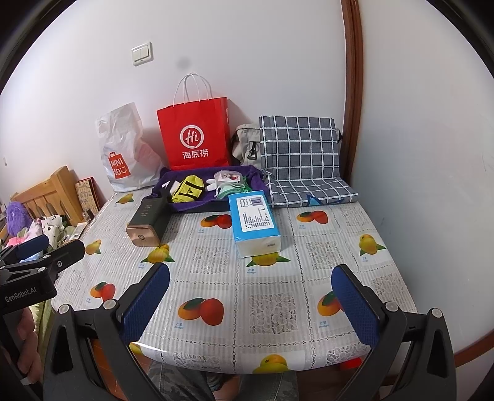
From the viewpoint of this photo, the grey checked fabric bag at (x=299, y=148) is 57.4 cm away.
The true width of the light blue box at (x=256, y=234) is 8.7 cm.
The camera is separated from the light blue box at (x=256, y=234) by 36.3 cm.
